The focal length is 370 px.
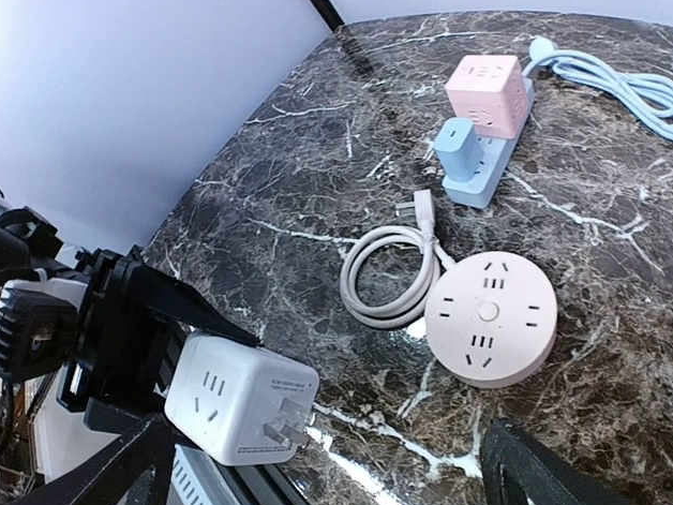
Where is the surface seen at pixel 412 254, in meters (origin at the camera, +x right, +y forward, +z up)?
(0.072, 0.344, -0.002)

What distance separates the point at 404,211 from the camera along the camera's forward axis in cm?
35.6

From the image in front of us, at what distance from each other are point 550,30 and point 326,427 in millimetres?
577

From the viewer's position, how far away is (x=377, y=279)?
1.146 feet

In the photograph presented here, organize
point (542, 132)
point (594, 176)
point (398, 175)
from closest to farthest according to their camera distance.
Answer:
1. point (594, 176)
2. point (542, 132)
3. point (398, 175)

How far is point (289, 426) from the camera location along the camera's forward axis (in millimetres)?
173

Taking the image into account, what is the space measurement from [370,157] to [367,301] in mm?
200

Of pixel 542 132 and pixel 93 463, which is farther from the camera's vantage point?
pixel 542 132

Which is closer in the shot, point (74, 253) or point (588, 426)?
point (588, 426)

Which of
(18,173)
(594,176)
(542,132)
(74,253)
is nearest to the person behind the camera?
(594,176)

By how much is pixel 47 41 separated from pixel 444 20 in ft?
2.390

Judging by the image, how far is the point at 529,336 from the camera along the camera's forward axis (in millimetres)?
221

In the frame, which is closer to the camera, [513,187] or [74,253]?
[513,187]

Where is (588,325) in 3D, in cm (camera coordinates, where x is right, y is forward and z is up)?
(18.7, 22.5, -5.3)

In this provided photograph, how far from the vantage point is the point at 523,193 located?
1.019 ft

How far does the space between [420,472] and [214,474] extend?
215 mm

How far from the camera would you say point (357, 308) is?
0.329 meters

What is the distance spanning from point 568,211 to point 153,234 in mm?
754

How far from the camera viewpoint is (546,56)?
13.58 inches

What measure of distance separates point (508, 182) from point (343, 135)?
0.259 meters

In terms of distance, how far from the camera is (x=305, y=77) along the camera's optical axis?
27.42 inches

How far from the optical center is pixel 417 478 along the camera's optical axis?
233 mm

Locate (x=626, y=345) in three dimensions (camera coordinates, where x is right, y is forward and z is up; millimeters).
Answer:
(208, 201, -66)
